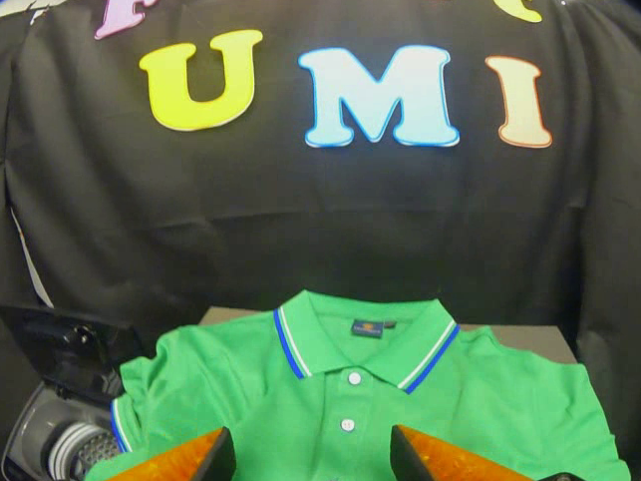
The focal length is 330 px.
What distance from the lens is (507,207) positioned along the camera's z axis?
0.725 m

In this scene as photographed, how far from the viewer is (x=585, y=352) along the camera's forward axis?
598mm

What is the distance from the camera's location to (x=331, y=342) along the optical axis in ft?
0.875

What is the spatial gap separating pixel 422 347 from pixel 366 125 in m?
0.628

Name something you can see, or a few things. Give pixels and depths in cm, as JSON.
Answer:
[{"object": "green polo shirt", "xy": [310, 444], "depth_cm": 17.1}]

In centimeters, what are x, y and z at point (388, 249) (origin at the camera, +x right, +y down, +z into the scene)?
(17.3, 2.5, 82.3)

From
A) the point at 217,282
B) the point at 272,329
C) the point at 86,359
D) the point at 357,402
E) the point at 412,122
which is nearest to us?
the point at 357,402

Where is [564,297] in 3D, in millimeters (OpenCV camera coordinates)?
(707, 150, 739)

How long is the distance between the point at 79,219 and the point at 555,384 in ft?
3.452

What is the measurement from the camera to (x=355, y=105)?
0.704 metres

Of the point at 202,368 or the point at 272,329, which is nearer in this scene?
the point at 202,368

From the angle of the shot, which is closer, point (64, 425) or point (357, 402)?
point (357, 402)

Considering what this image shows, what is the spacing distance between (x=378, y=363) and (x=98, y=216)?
2.855ft

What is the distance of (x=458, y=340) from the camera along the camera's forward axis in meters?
0.259

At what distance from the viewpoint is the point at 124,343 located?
0.320 metres

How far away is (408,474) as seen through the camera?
95 mm

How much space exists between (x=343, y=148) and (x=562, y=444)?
2.430 ft

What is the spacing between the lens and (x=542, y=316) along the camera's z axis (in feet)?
2.660
